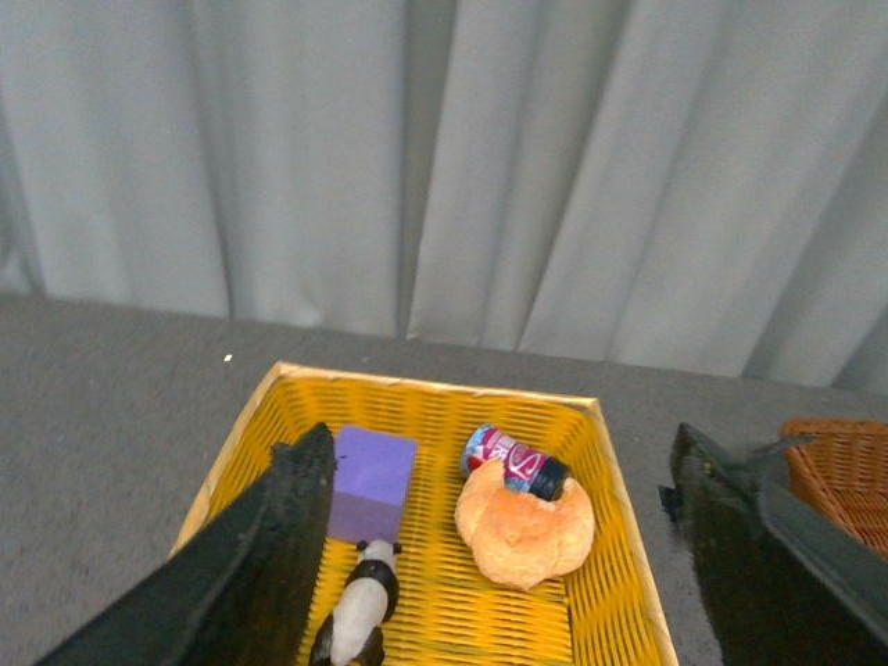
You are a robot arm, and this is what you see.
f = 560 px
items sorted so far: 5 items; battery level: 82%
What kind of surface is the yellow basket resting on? It is resting on a flat, dark grey surface.
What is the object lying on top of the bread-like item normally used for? It is a can, normally used to hold a drink.
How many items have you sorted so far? 5 items.
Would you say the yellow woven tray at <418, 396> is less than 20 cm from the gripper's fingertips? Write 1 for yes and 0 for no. 0
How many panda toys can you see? One.
